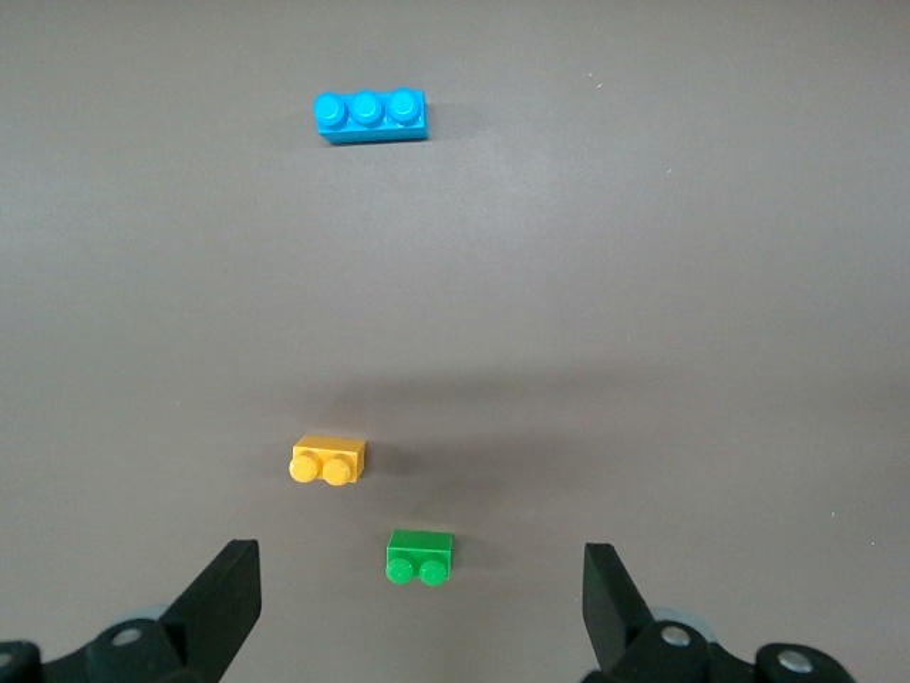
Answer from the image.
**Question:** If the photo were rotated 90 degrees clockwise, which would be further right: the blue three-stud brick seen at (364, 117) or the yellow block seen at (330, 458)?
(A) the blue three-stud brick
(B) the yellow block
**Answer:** (A) the blue three-stud brick

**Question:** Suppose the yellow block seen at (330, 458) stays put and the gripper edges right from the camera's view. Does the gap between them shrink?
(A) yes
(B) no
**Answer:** (B) no

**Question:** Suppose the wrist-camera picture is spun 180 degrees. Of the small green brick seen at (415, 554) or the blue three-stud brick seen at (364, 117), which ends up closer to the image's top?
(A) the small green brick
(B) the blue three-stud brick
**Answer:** (A) the small green brick

